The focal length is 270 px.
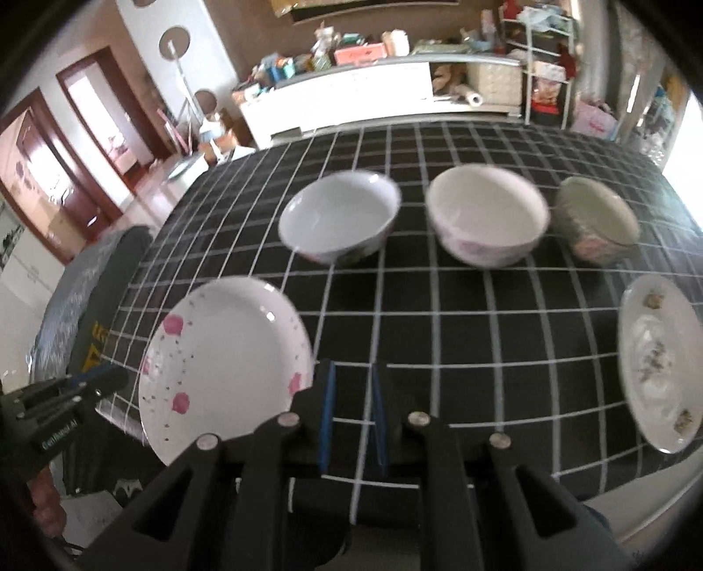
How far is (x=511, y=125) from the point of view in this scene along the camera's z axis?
364 mm

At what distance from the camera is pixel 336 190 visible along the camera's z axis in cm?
26.8

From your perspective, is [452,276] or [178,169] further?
[178,169]

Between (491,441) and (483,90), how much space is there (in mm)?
1796

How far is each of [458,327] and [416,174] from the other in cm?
22.4

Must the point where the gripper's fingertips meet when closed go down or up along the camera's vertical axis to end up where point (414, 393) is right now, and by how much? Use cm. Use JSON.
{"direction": "down", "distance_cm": 3.5}

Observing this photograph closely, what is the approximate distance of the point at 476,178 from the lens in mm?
226

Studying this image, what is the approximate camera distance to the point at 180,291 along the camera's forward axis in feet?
1.036

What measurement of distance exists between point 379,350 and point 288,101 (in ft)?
5.366

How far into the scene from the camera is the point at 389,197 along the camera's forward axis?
23.8 cm

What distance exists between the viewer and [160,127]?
2.113 meters

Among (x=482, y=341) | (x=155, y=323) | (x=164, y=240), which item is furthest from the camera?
(x=164, y=240)

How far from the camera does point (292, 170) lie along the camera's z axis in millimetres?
404

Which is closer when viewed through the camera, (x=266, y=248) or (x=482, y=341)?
(x=482, y=341)

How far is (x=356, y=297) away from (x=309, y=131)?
160.5 centimetres

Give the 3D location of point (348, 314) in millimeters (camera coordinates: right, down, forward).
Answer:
(-3, 15, 238)

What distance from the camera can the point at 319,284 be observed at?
263 millimetres

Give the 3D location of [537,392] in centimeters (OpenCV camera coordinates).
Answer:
(14.3, 7.3, 16.2)

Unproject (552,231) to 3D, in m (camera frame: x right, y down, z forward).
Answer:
(0.224, -0.074, 0.231)

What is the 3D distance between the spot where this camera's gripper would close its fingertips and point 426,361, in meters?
0.092

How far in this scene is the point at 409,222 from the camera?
0.281m

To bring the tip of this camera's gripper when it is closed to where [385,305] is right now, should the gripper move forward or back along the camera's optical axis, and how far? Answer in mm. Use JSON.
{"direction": "forward", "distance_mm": 104}

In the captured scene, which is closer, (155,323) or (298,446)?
(298,446)

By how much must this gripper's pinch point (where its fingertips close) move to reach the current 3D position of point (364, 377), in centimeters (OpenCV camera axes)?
(0.9, 2.6, 7.5)

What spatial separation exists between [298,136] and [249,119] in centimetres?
35.0

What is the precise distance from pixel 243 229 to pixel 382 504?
0.360m

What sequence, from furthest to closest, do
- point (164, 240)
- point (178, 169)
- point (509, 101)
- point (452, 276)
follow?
point (178, 169)
point (509, 101)
point (164, 240)
point (452, 276)
